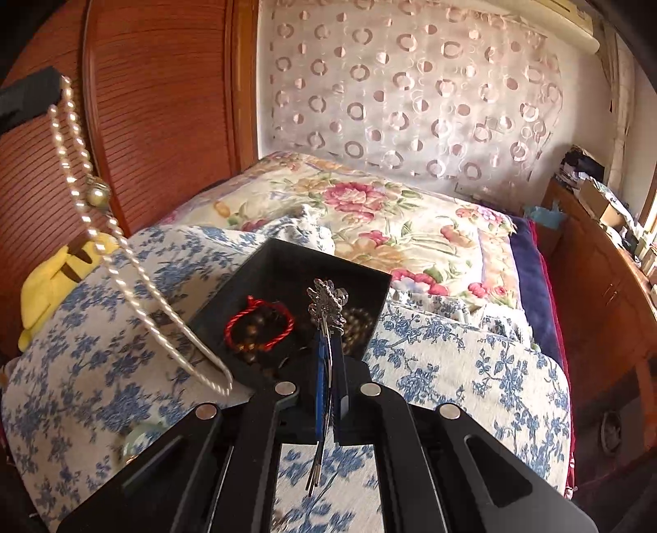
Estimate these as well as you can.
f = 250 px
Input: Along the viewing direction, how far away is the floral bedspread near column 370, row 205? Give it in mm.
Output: 1001 mm
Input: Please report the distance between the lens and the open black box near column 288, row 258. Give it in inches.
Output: 9.7 in
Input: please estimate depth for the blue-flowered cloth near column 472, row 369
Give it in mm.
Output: 207 mm
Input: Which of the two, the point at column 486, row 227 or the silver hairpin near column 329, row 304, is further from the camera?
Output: The point at column 486, row 227
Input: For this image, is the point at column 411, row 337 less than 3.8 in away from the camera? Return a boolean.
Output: False
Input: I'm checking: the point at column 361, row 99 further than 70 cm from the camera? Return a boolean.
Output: True
